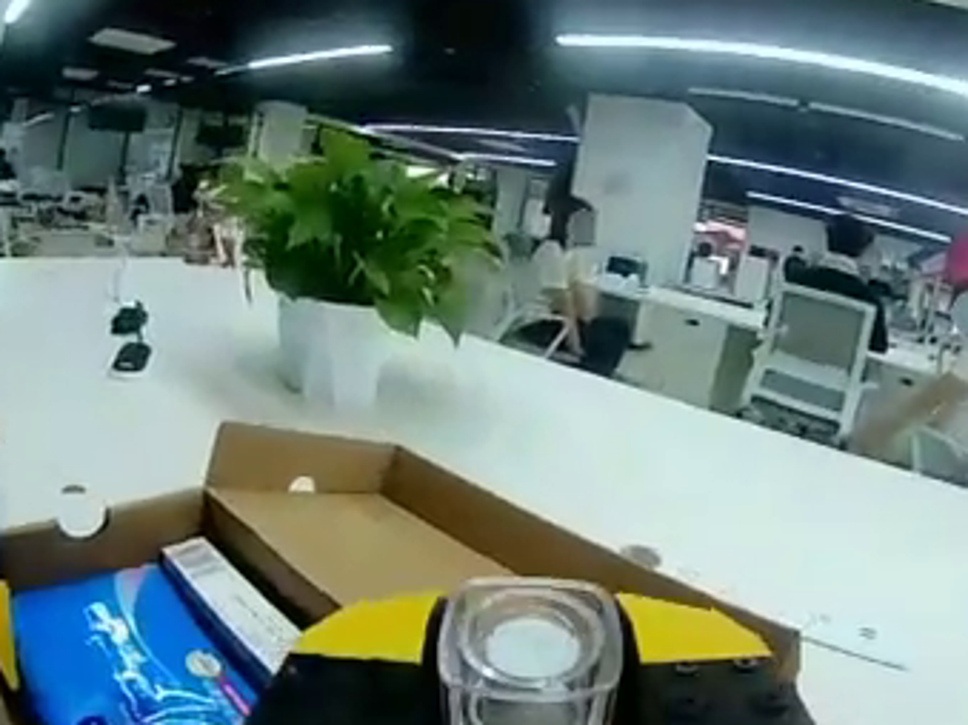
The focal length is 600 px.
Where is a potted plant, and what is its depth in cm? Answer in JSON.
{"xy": [355, 238], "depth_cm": 68.6}
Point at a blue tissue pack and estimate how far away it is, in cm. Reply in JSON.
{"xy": [127, 677], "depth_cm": 18.3}
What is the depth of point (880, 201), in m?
3.87
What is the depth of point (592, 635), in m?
0.09
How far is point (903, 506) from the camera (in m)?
0.68
